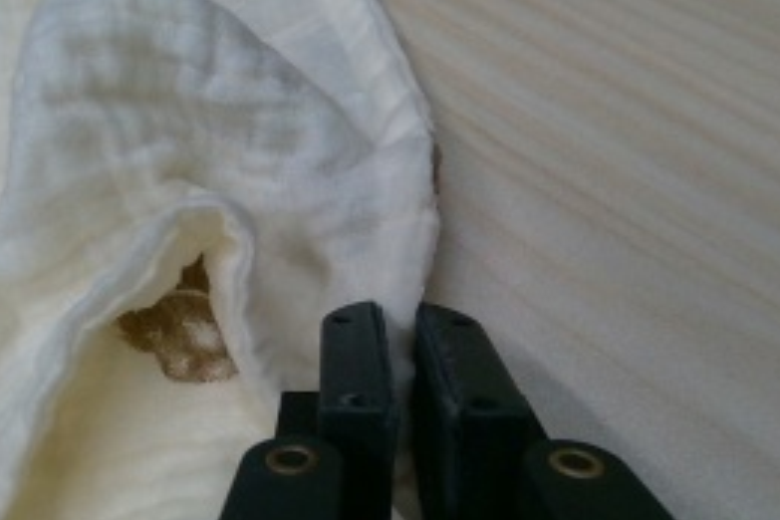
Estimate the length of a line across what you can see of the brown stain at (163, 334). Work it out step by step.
Actual size: about 1.5 cm
Edges: (130, 345), (213, 319)
Size in pixels = sqrt((213 - 130)^2 + (345 - 319)^2) = 87 px
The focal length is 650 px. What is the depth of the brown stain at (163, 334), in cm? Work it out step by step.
Distance = focal length * actual size / size in pixels = 650 * 1.5 / 87 = 11.2 cm
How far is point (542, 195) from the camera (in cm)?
12.7
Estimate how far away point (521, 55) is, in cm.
14.3
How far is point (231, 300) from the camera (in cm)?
10.5
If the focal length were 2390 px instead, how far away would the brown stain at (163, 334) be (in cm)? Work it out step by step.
Distance = focal length * actual size / size in pixels = 2390 * 1.5 / 87 = 41.2 cm
